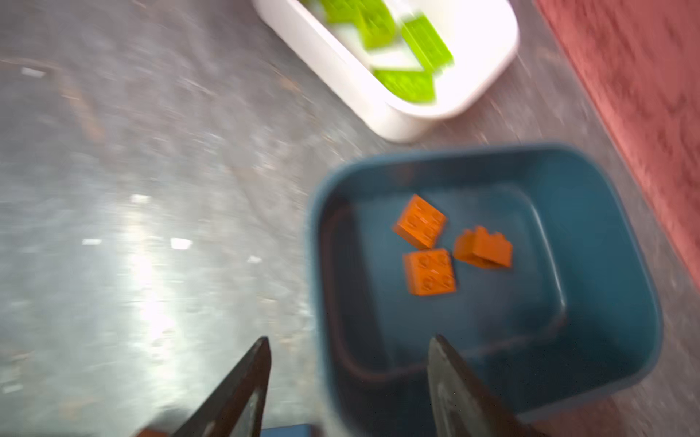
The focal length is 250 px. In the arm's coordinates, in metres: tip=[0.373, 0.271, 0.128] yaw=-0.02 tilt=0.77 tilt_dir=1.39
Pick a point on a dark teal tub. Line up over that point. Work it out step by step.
Dark teal tub: pixel (620, 243)
Where the gripper would land: (330, 333)
Gap right in the image ~ 0.225 m
Gap up in the image ~ 0.054 m
Image right, in the arm's axes = (cos(yaw), sin(yaw)) = (cos(-0.02), sin(-0.02)) = (1.000, -0.020)
Image up, in the arm's axes = (-sin(yaw), cos(yaw)) = (0.020, 1.000)
Move = gap right * image right + gap up * image up = 0.225 * (1.000, -0.020) + 0.054 * (0.020, 1.000) = (0.226, 0.050) m
Goal = tip + move = (0.373, 0.271) + (0.226, 0.050) = (0.599, 0.321) m
Distance to move = sqrt(0.226**2 + 0.050**2) = 0.231 m
Lined up before the move (within 0.02 m)? 0.231 >= 0.02, so no
